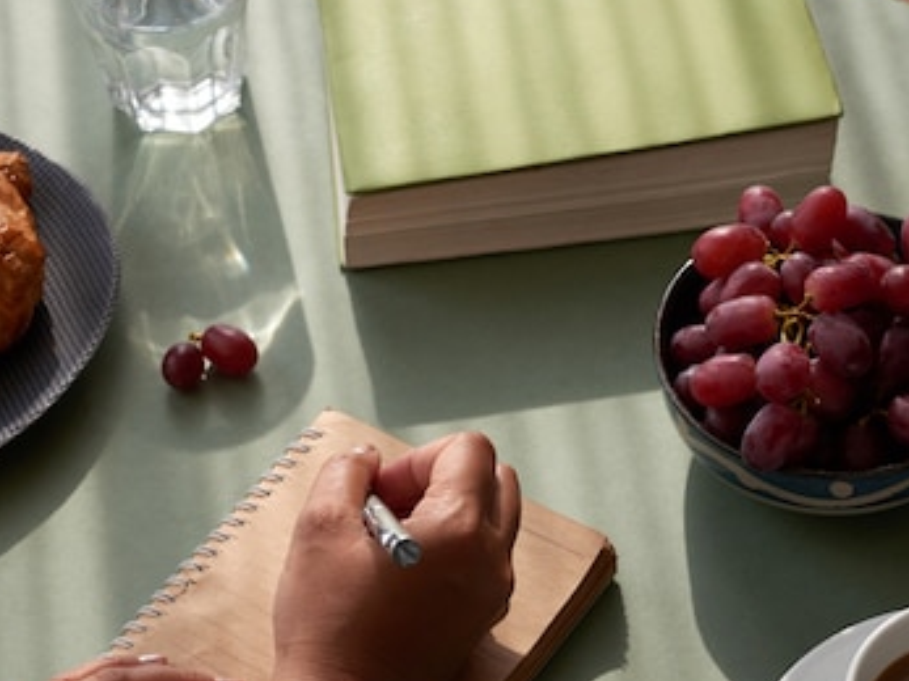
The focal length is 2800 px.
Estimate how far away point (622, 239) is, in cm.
124.0
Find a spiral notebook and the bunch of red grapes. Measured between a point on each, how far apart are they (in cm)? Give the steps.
Spiral notebook: pixel (239, 632), depth ≈ 108.4 cm
Bunch of red grapes: pixel (847, 333), depth ≈ 104.0 cm
Offset in the image plane ≈ 25.5 cm
Depth offset = 108.4 - 104.0 = 4.4 cm
Distance = sqrt(offset in the image plane^2 + depth offset^2) = sqrt(25.5^2 + 4.4^2) = 25.9 cm
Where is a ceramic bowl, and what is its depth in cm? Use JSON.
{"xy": [805, 480], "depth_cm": 107.1}
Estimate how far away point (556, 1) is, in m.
1.289
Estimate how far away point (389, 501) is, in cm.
109.3
